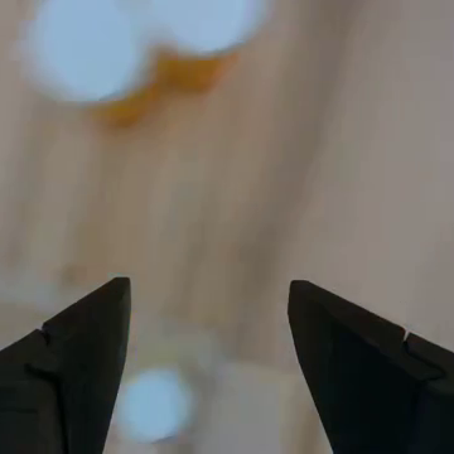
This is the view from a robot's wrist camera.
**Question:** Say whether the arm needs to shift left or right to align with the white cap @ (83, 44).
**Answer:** left

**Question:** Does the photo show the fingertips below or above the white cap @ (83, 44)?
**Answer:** below

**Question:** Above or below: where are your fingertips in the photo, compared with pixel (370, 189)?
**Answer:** below

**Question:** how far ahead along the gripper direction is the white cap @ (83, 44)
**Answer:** about 6.5 cm

